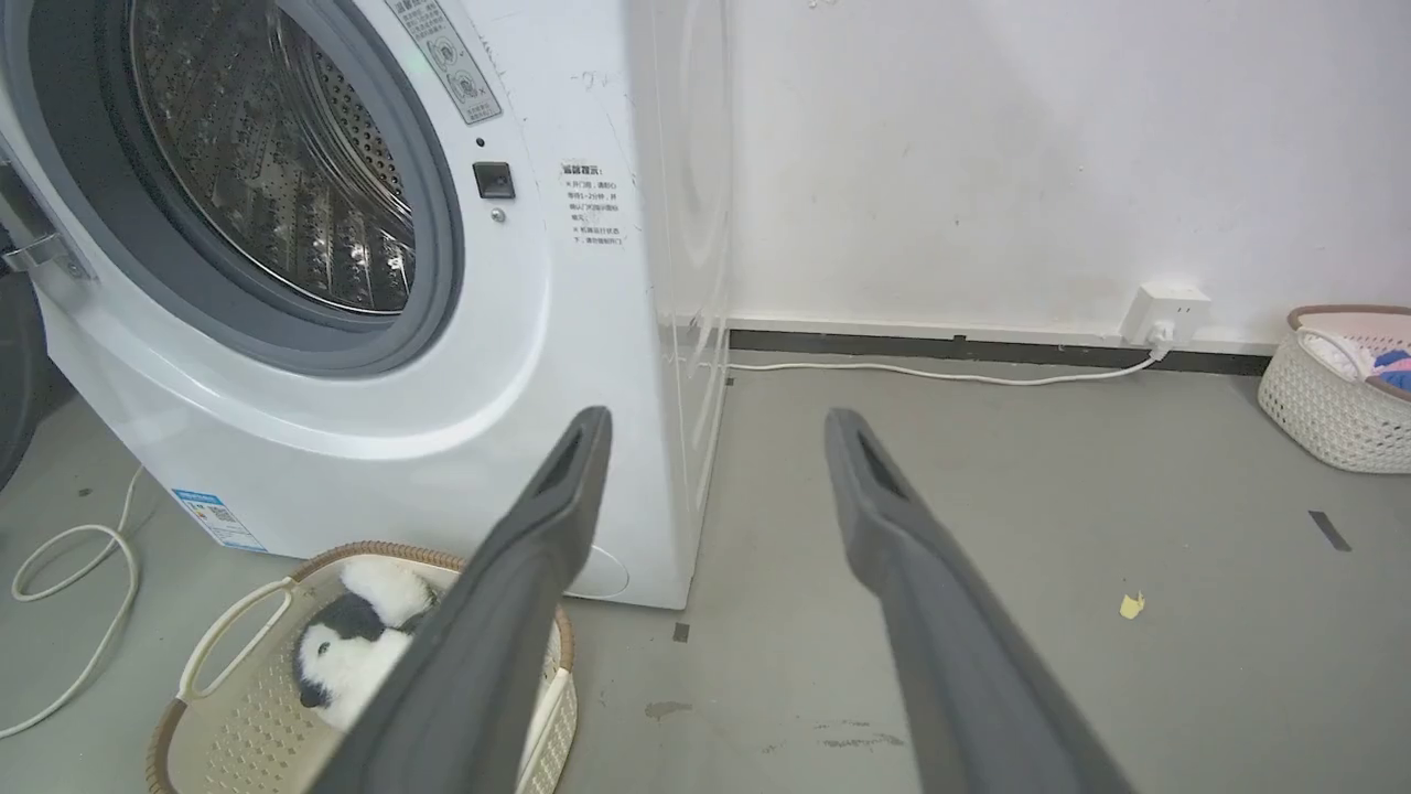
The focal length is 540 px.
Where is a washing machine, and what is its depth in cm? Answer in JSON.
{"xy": [365, 213], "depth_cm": 59.2}
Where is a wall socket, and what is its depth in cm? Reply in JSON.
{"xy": [1173, 304], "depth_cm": 80.2}
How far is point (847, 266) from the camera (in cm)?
86.9
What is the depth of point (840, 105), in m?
0.733
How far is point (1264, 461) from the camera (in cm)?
74.1
